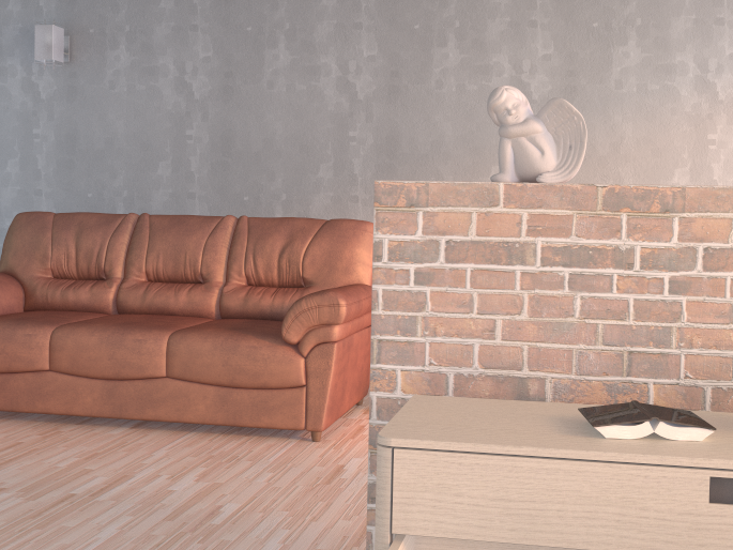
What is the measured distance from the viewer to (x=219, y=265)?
4.89m

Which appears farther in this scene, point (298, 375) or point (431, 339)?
point (298, 375)

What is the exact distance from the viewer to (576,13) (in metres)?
5.43

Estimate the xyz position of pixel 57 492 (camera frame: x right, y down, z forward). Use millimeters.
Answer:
(-1064, 749, 3341)

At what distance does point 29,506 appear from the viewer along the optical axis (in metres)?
3.18

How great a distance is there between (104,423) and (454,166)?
2493 mm

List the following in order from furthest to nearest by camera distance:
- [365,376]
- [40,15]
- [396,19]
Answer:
[40,15], [396,19], [365,376]

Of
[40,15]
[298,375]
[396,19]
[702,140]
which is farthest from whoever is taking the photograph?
[40,15]

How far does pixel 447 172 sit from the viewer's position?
223 inches

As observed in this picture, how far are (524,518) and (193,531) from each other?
1667 millimetres

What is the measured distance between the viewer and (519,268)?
197 centimetres

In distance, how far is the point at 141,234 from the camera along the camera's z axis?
5028mm

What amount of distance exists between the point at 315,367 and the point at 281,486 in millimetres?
729

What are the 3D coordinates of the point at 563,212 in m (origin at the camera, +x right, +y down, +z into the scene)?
(0.41, -0.13, 1.95)

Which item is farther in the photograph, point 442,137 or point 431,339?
point 442,137

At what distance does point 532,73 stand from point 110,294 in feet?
8.80

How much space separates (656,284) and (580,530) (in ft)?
1.99

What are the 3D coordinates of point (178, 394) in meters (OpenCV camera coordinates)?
(-0.83, 0.52, 4.22)

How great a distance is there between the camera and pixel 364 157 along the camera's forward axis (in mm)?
5757

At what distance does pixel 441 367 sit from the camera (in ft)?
6.63

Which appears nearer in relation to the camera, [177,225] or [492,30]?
[177,225]

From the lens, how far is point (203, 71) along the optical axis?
5948mm

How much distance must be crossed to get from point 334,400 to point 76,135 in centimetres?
300
